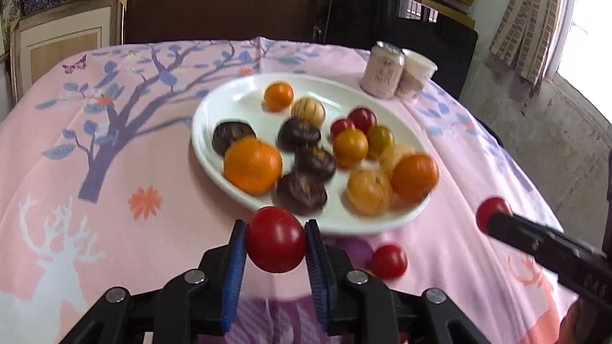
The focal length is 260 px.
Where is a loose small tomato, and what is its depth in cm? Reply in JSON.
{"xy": [388, 261], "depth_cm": 17.2}
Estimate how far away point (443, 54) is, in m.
1.123
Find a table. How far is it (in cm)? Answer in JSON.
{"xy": [66, 207], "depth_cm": 18.0}
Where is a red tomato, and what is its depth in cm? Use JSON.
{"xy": [275, 239], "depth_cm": 10.7}
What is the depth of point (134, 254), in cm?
16.8
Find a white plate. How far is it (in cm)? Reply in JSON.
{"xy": [228, 100], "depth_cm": 29.3}
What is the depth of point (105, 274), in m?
0.150
